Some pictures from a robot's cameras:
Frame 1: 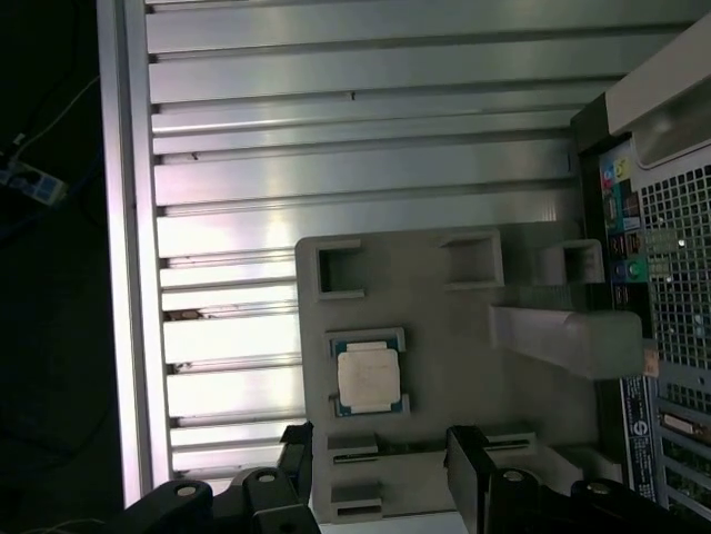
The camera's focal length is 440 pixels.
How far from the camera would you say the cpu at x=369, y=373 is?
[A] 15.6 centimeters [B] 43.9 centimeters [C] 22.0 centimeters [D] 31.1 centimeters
D
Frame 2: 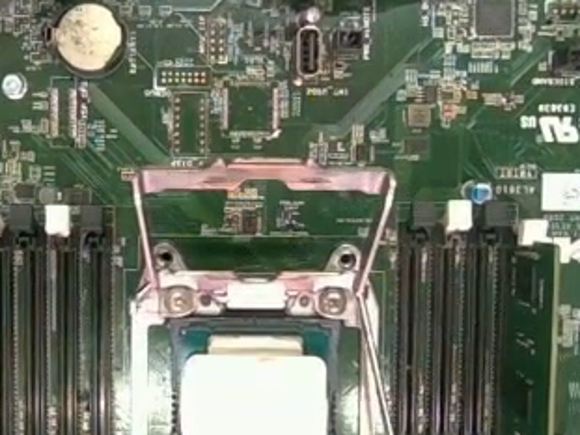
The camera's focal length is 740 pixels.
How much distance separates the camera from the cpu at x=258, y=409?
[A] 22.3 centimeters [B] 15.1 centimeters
A
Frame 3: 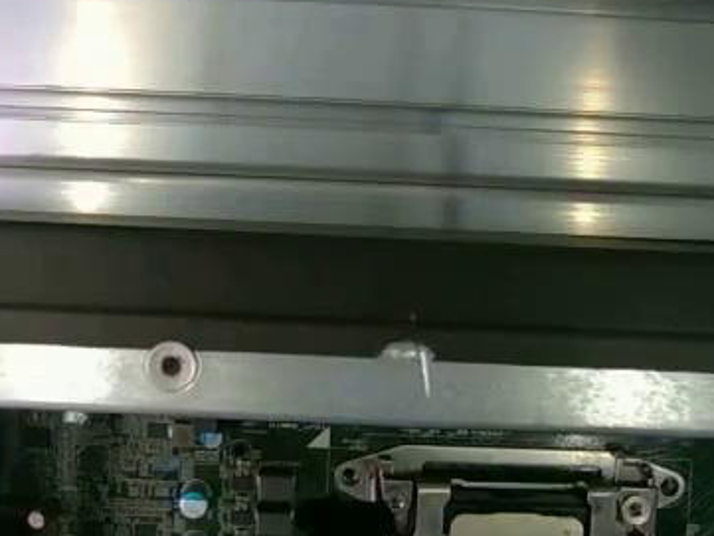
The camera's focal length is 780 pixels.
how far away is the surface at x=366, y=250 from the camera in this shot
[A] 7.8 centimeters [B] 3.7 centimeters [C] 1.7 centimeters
A
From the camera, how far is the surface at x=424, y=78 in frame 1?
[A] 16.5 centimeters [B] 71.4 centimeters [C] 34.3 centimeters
C
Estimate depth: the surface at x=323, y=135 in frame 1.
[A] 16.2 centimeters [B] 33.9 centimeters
B
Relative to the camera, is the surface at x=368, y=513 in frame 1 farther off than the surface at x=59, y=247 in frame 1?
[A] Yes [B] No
B
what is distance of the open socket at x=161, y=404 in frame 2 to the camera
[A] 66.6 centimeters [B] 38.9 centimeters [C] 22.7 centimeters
C
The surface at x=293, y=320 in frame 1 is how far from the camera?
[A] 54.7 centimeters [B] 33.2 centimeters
B
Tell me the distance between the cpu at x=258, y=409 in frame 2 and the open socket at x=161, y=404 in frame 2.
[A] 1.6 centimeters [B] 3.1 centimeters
B
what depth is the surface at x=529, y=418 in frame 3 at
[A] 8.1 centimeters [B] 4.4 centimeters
A
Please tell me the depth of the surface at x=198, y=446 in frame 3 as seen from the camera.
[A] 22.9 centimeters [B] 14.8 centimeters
A
